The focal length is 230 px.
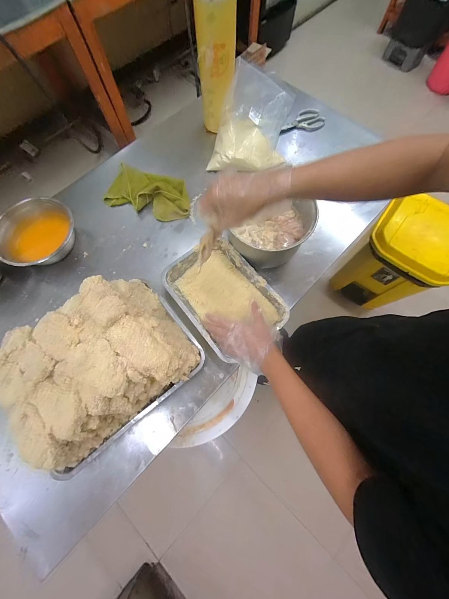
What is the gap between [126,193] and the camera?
2.381ft

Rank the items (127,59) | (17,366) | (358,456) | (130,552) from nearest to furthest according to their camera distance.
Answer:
(358,456) → (17,366) → (130,552) → (127,59)

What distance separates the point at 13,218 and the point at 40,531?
2.396ft

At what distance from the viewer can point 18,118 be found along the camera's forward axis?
4.934 feet

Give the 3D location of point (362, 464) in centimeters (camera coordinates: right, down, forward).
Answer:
(19.0, 22.8, 31.7)

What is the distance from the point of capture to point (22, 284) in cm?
66.1

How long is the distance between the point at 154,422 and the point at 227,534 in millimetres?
1212

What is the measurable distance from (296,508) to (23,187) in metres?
2.92

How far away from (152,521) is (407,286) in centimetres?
183.9

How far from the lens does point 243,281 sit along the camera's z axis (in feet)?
2.06

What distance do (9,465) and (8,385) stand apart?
0.23m

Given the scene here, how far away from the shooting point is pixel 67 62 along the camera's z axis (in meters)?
1.39

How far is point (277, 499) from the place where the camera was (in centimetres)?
122.5

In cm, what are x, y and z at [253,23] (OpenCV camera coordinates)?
(23.8, -227.4, 188.8)

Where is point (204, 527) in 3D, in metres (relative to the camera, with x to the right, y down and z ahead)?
(-0.103, 1.198, 1.204)

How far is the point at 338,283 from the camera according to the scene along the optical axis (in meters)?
1.42

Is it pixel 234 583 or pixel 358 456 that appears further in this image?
pixel 234 583

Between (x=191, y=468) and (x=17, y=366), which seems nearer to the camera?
(x=17, y=366)

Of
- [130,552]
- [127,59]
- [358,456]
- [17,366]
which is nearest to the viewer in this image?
[358,456]

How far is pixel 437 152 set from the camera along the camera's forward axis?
300mm

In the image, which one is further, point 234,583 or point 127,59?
point 127,59

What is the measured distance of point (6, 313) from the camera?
2.018 feet

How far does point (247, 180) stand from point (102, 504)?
71.5 cm
